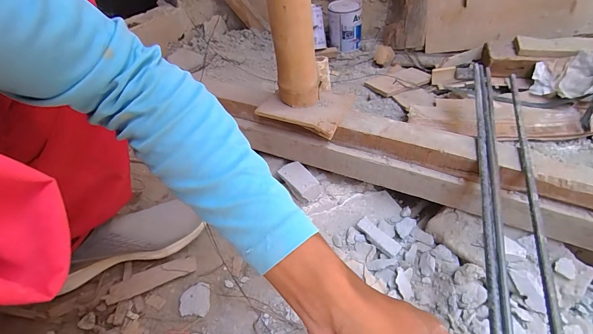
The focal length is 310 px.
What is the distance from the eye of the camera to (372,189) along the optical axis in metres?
0.564

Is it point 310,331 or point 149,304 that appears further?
point 149,304

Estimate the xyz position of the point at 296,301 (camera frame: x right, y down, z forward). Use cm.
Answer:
(0.1, 10.2, 24.1)

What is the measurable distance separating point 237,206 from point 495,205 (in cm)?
30.3

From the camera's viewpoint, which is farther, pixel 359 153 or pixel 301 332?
pixel 359 153

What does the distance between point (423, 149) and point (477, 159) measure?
0.074 m

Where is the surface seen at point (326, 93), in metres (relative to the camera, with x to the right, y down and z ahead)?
(0.059, -0.141, 0.595)

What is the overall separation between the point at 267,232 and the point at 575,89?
0.726 m

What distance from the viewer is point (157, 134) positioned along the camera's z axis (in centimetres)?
25.3

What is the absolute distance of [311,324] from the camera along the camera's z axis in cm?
23.9

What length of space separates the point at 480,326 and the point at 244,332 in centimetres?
31.3

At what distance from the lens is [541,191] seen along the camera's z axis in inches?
16.05

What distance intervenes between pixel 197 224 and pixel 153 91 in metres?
0.339

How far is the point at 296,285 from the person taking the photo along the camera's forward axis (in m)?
0.237

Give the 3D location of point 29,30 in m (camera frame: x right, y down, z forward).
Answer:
(-0.164, -0.084, 0.195)

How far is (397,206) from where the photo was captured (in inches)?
21.32

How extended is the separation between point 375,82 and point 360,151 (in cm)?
33.3

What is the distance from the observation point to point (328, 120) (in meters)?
0.522

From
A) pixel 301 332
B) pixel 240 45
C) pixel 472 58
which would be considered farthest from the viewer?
pixel 240 45

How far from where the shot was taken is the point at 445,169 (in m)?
0.464

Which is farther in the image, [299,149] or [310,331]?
[299,149]

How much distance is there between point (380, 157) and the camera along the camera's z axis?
501 mm

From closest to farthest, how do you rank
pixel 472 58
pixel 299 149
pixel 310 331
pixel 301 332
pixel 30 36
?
pixel 30 36, pixel 310 331, pixel 301 332, pixel 299 149, pixel 472 58
